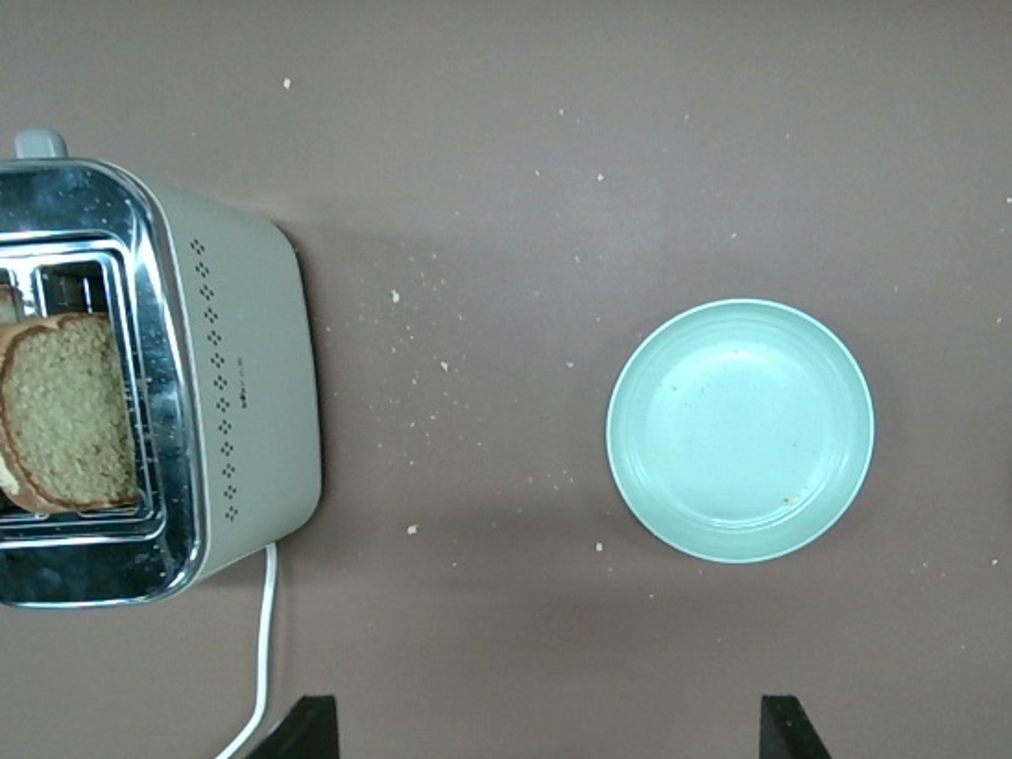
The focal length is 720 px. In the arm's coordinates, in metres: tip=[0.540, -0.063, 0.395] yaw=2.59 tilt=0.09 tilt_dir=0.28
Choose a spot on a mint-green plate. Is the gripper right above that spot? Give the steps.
Mint-green plate: at (741, 414)
Where the gripper would land: (614, 444)
Gap right in the picture ~ 0.098 m
Gap up in the picture ~ 0.019 m
Picture right, in the arm's axes = (cos(yaw), sin(yaw)) = (cos(2.59), sin(2.59)) = (-0.852, 0.524)
Picture up, in the arm's axes = (-sin(yaw), cos(yaw)) = (-0.524, -0.852)
Move = gap right * picture right + gap up * picture up = 0.098 * (-0.852, 0.524) + 0.019 * (-0.524, -0.852) = (-0.093, 0.035) m
Goal = tip + move = (0.540, -0.063) + (-0.093, 0.035) = (0.447, -0.028) m
Length of the move = sqrt((-0.093)**2 + 0.035**2) = 0.099 m
Lined up (within 0.02 m)? 0.099 >= 0.02, so no
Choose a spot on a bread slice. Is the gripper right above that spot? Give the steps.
Bread slice: at (67, 449)
Where the gripper would land: (614, 444)
Gap right in the picture ~ -0.282 m
Gap up in the picture ~ 0.031 m
Picture right, in the arm's axes = (cos(yaw), sin(yaw)) = (cos(2.59), sin(2.59)) = (-0.852, 0.524)
Picture up, in the arm's axes = (-sin(yaw), cos(yaw)) = (-0.524, -0.852)
Move = gap right * picture right + gap up * picture up = -0.282 * (-0.852, 0.524) + 0.031 * (-0.524, -0.852) = (0.224, -0.174) m
Goal = tip + move = (0.540, -0.063) + (0.224, -0.174) = (0.764, -0.237) m
Length of the move = sqrt(0.224**2 + (-0.174)**2) = 0.284 m
Lined up (within 0.02 m)? 0.284 >= 0.02, so no
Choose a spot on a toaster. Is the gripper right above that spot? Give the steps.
Toaster: at (191, 276)
Where the gripper would land: (614, 444)
Gap right in the picture ~ -0.231 m
Gap up in the picture ~ 0.122 m
Picture right, in the arm's axes = (cos(yaw), sin(yaw)) = (cos(2.59), sin(2.59)) = (-0.852, 0.524)
Picture up, in the arm's axes = (-sin(yaw), cos(yaw)) = (-0.524, -0.852)
Move = gap right * picture right + gap up * picture up = -0.231 * (-0.852, 0.524) + 0.122 * (-0.524, -0.852) = (0.133, -0.225) m
Goal = tip + move = (0.540, -0.063) + (0.133, -0.225) = (0.673, -0.288) m
Length of the move = sqrt(0.133**2 + (-0.225)**2) = 0.261 m
Lined up (within 0.02 m)? 0.261 >= 0.02, so no
